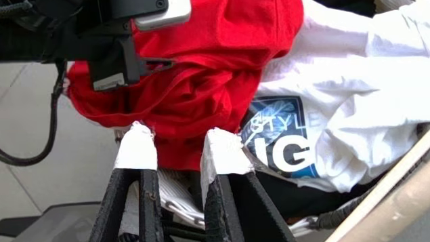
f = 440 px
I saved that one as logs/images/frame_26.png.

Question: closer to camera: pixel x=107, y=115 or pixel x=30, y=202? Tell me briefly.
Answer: Pretty sure it's pixel x=107, y=115.

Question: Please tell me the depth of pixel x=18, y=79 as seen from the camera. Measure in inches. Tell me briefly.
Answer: Around 44 inches.

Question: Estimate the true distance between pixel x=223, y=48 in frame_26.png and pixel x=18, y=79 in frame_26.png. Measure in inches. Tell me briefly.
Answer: About 33 inches.

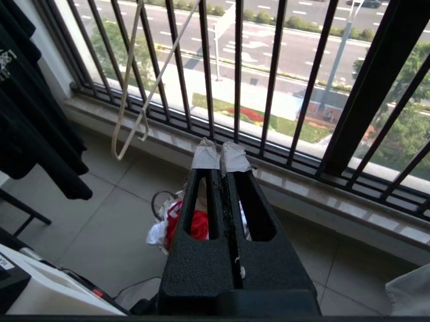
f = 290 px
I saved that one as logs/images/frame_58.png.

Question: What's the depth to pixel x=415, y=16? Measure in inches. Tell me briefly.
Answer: It's 27 inches away.

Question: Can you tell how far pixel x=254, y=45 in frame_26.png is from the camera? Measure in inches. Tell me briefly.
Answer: I'd estimate 18 inches.

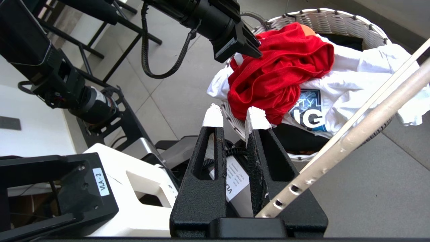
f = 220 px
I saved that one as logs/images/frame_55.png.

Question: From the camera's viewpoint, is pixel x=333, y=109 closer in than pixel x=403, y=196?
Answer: Yep.

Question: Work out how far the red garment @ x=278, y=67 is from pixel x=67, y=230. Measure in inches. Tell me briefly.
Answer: ~16 inches

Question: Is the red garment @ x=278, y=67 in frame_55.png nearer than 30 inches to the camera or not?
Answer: Yep.

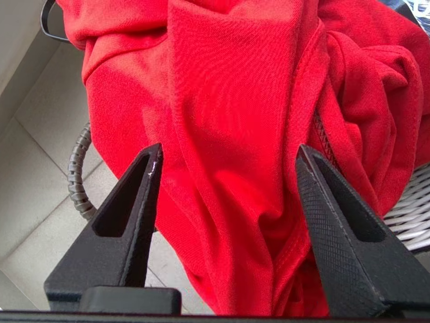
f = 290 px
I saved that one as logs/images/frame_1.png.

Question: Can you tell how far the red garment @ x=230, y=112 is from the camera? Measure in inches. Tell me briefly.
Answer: Close to 5 inches.

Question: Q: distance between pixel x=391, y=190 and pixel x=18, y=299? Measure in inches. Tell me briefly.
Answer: Just about 51 inches.

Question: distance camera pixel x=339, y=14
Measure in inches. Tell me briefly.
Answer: Roughly 6 inches.

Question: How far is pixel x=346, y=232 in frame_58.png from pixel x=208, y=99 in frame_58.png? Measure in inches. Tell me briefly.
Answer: I get 33 inches.

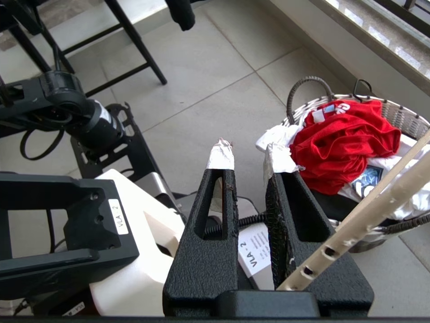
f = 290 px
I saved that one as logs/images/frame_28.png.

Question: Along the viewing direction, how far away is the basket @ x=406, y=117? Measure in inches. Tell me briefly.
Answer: Roughly 26 inches.

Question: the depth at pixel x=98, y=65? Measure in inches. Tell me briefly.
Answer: It's about 61 inches away.

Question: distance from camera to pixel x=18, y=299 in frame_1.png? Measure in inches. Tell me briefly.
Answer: Somewhere near 41 inches.

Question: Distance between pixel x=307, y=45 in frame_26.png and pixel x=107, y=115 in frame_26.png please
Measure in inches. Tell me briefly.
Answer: Estimated: 9 inches.

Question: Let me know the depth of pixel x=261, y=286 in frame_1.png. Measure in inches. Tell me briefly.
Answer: 6 inches, roughly.

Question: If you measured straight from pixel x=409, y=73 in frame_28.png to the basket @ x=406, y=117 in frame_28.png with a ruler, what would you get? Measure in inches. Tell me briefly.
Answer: roughly 8 inches

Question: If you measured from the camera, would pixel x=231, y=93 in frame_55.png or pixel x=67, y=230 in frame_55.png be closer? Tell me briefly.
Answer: It's pixel x=67, y=230 in frame_55.png.

